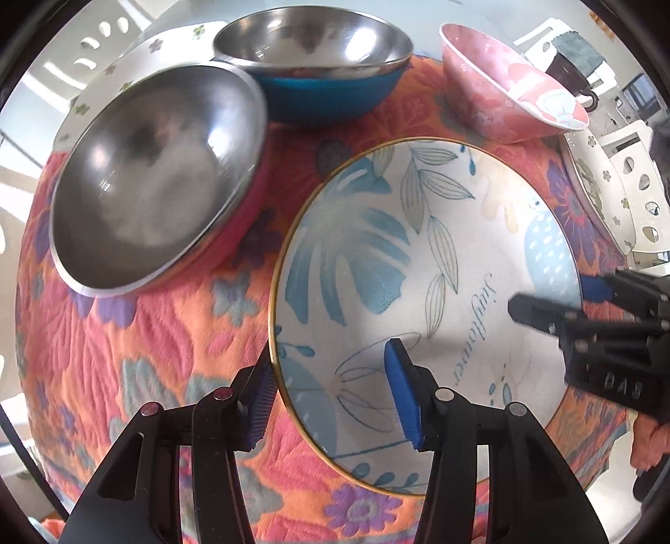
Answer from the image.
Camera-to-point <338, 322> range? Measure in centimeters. about 13.2 cm
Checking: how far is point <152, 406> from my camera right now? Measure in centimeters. about 6.4 cm
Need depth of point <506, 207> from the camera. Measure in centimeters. about 14.8 cm
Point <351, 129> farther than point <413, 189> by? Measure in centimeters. about 4.3 cm
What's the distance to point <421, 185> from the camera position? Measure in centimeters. about 14.7 cm
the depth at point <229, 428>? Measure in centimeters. about 6.5 cm
